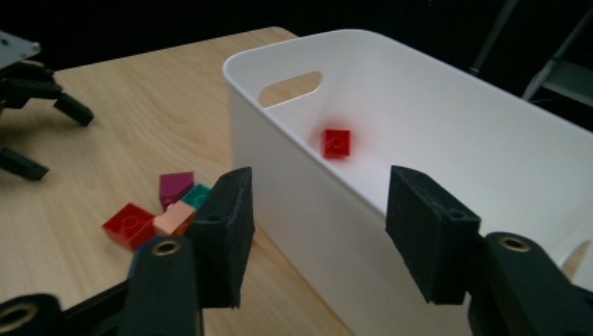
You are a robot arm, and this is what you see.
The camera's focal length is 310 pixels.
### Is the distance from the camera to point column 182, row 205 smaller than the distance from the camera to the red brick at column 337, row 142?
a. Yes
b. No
a.

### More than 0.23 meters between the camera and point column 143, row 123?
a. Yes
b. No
a.

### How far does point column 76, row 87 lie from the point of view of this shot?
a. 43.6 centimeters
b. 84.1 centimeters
a.

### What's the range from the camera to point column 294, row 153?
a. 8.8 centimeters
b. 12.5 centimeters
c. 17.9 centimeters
c.

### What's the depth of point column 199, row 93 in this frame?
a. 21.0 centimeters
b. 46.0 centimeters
b.

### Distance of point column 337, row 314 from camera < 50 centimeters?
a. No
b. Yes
b.

